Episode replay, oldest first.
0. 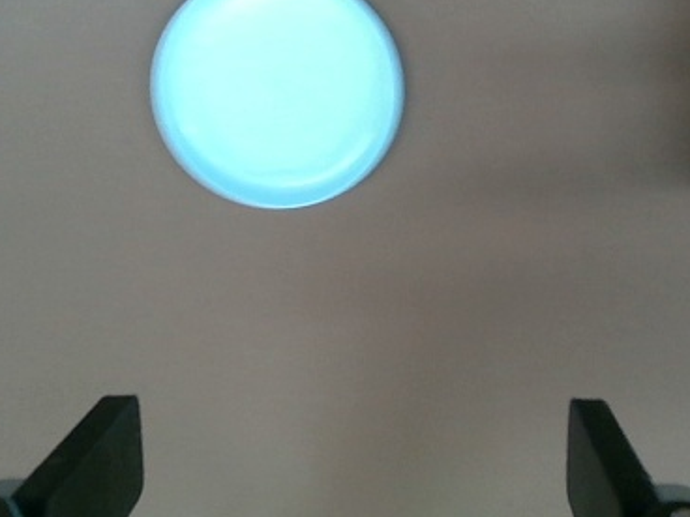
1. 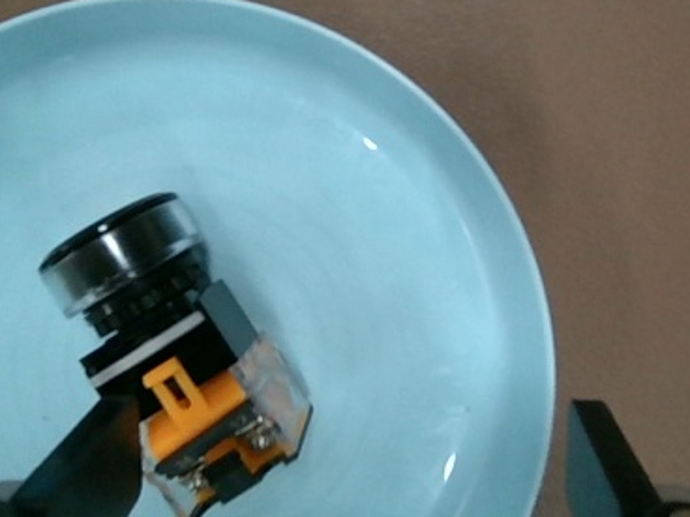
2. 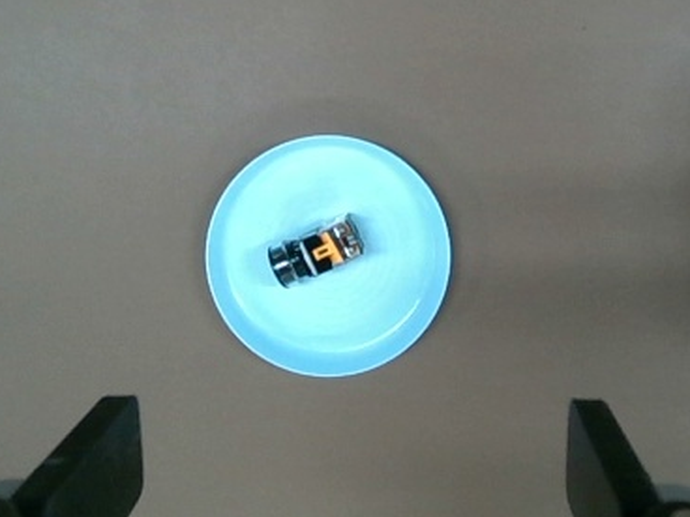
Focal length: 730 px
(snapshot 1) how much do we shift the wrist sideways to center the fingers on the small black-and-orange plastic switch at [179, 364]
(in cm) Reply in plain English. The side-to-side move that centers the gripper on the small black-and-orange plastic switch at [179, 364] is 3.7 centimeters left.
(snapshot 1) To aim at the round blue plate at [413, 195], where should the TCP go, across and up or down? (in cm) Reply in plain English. Along its own axes, the gripper should go toward the round blue plate at [413, 195] by 1.4 centimeters right and 5.2 centimeters up.
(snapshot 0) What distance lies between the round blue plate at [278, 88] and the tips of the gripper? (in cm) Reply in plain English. The round blue plate at [278, 88] lies roughly 43.2 centimeters from the fingertips.
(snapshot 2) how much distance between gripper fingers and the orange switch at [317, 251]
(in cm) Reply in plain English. Distance from the claw tips to the orange switch at [317, 251] is estimated at 37.3 centimeters.
